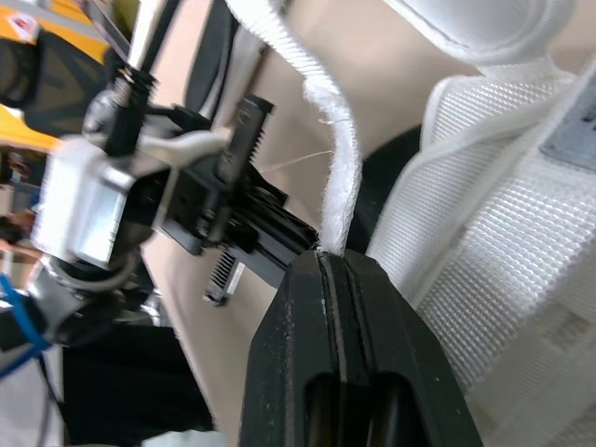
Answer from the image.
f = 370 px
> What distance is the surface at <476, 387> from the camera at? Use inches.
3.1 inches
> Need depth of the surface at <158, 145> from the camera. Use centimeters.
17.0 centimeters
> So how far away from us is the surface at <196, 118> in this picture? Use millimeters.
205 millimeters
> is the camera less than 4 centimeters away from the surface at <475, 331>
No
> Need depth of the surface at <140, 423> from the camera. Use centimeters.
83.2 centimeters
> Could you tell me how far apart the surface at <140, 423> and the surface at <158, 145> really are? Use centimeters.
88.1 centimeters
